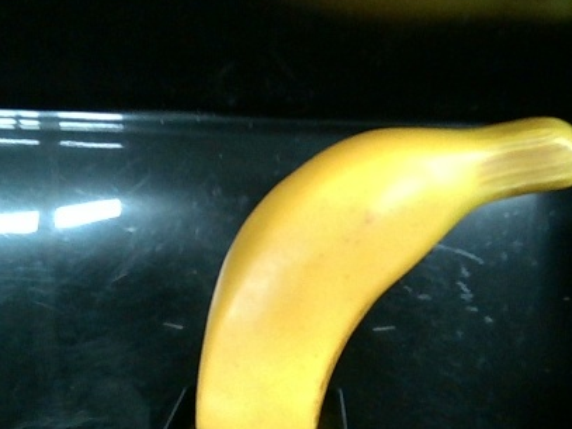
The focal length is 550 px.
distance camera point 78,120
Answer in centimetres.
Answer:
About 18.8 centimetres.
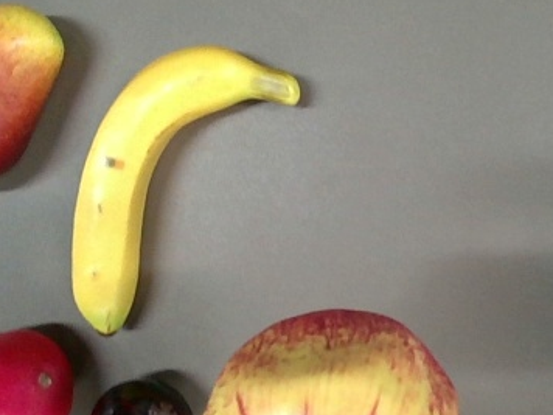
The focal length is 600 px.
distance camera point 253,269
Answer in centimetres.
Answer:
About 37.7 centimetres.
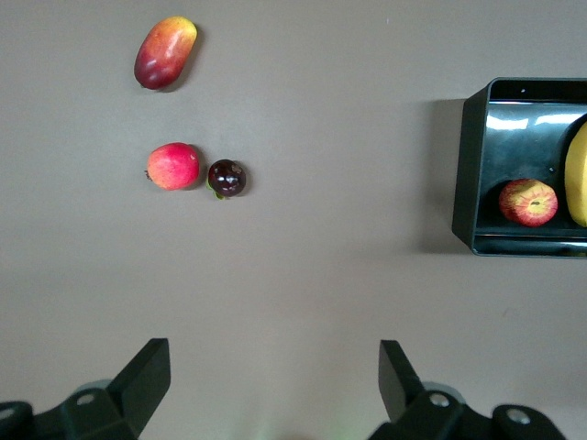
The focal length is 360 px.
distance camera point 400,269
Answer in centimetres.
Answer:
About 61.8 centimetres.
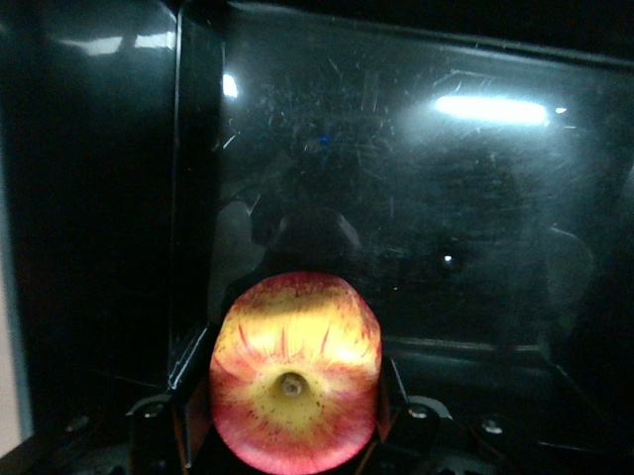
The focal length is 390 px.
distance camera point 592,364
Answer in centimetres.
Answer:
About 22.2 centimetres.
